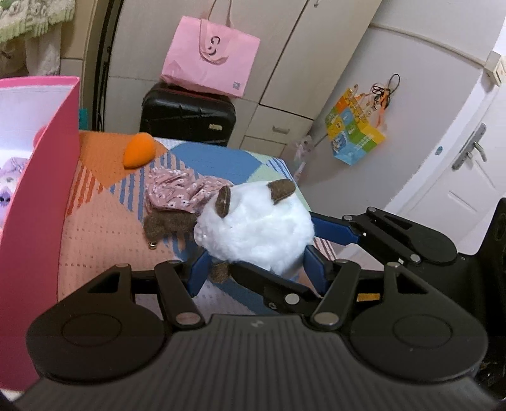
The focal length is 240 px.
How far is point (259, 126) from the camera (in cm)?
112.7
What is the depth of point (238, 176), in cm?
34.5
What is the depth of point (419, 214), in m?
0.783
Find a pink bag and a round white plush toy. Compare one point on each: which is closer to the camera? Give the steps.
Pink bag: at (209, 57), depth ≈ 71.3 cm
Round white plush toy: at (257, 223), depth ≈ 13.9 cm
Comparison: 13.9 < 71.3
Closer to the camera: round white plush toy
